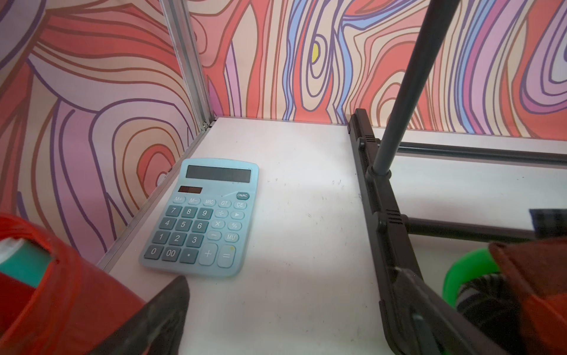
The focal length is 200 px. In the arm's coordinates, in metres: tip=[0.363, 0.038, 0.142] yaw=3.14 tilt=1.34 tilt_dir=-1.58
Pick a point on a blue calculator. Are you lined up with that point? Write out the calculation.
Blue calculator: at (208, 215)
Where the gripper would land, going straight down: (281, 352)
Error right in the picture ~ -0.095 m
Error up in the picture ~ 0.125 m
Picture right, in the arm's axes = (cos(yaw), sin(yaw)) = (cos(3.14), sin(3.14)) = (-1.000, 0.002)
Picture up, in the arm's axes = (-sin(yaw), cos(yaw)) = (-0.002, -1.000)
Move = error right * picture right + error up * picture up = -0.095 * (-1.000, 0.002) + 0.125 * (-0.002, -1.000) = (0.095, -0.125) m
Goal = tip + move = (0.363, 0.038) + (0.095, -0.125) = (0.458, -0.087) m
Distance to move = sqrt(0.095**2 + (-0.125)**2) = 0.157 m
Lined up (within 0.02 m)? 0.157 >= 0.02, so no
